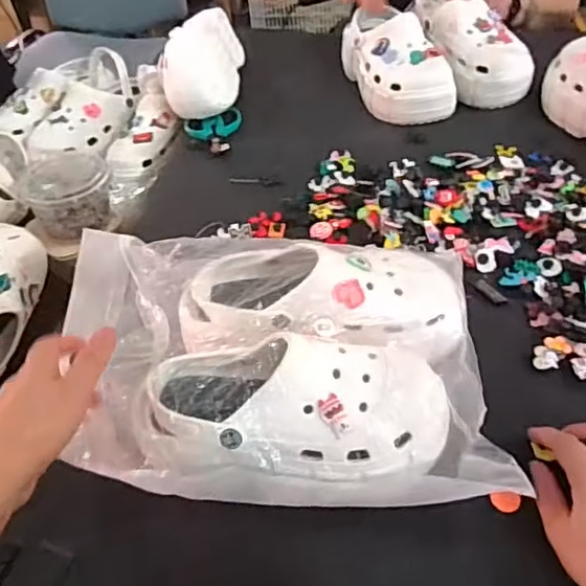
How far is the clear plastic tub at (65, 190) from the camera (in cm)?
80.0
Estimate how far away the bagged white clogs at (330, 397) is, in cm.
49.3
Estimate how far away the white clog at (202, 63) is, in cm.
93.0
